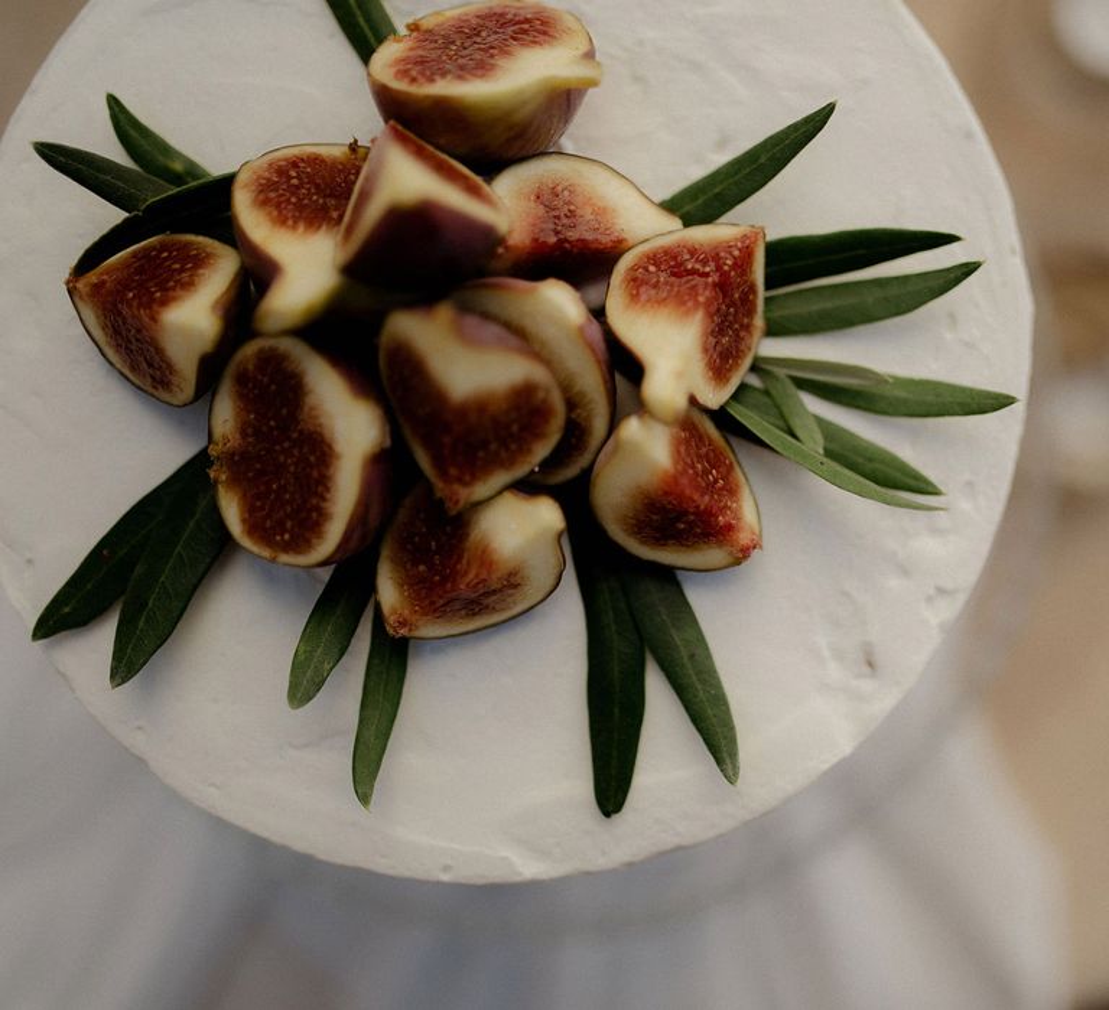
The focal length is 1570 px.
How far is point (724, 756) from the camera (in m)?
0.298
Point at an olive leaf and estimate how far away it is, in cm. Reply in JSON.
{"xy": [608, 661], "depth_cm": 30.1}
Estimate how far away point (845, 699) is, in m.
0.311
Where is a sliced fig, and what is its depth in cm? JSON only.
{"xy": [298, 453], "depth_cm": 29.0}
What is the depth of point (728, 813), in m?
0.308
